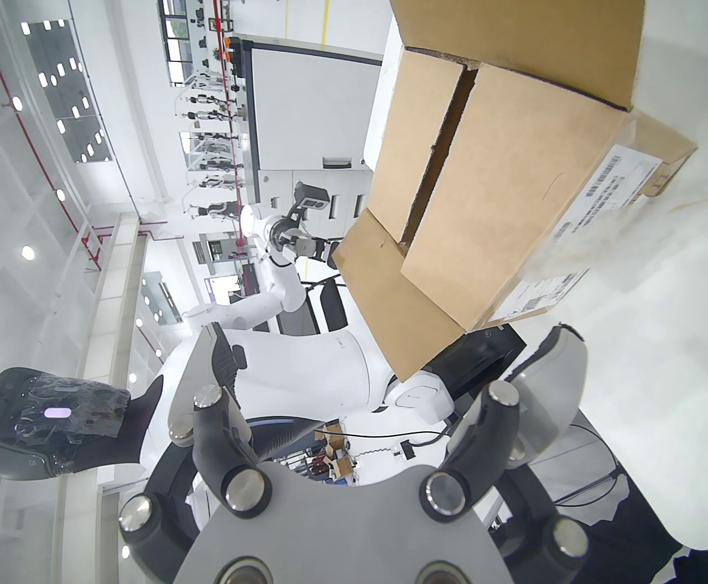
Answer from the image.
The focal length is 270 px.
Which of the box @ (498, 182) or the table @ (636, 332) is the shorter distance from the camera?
The box
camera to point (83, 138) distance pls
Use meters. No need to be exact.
Around 4.09 m
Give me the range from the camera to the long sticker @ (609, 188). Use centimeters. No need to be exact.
Around 20 cm
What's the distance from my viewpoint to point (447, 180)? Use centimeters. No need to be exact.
Around 30 cm
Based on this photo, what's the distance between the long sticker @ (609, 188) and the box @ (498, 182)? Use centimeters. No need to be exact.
Around 8 cm
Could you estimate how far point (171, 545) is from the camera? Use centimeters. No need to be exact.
Around 6 cm
